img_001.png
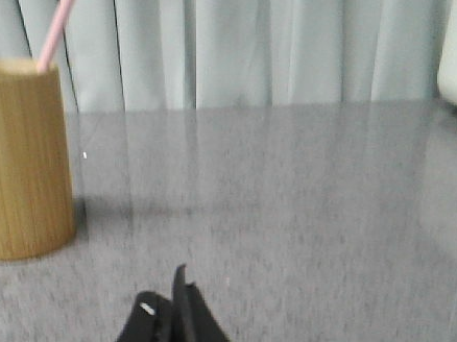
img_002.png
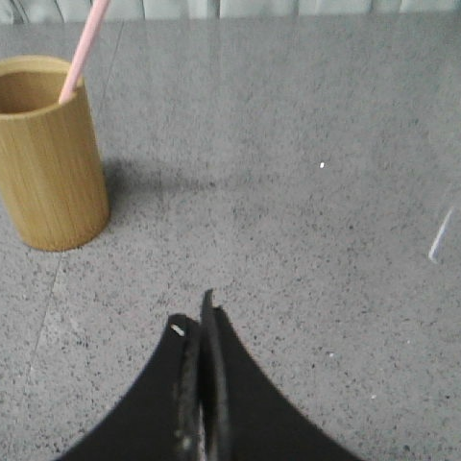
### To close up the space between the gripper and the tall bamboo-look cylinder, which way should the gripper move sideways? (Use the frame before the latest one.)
Left.

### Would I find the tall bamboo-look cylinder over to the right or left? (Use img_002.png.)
Left.

